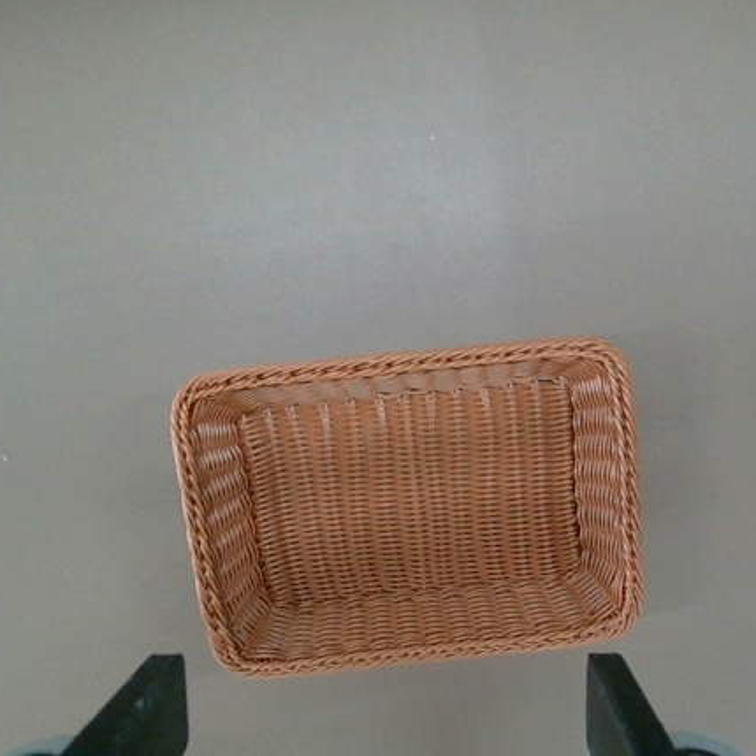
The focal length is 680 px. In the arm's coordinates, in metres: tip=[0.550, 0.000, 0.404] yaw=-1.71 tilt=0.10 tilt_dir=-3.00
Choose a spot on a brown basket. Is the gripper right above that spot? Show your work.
Brown basket: at (428, 505)
Where the gripper would land: (404, 397)
Gap right in the image ≈ 0.018 m
Gap up in the image ≈ -0.094 m
Image right, in the arm's axes = (cos(yaw), sin(yaw)) = (cos(-1.71), sin(-1.71)) = (-0.139, -0.990)
Image up, in the arm's axes = (-sin(yaw), cos(yaw)) = (0.990, -0.139)
Move = gap right × image right + gap up × image up = 0.018 × (-0.139, -0.990) + (-0.094) × (0.990, -0.139) = (-0.096, -0.005) m
Target = tip + move = (0.550, 0.000) + (-0.096, -0.005) = (0.454, -0.005) m
Length of the move = √((-0.096)² + (-0.005)²) = 0.096 m
Lined up (within 0.02 m)? 0.096 ≥ 0.02, so no
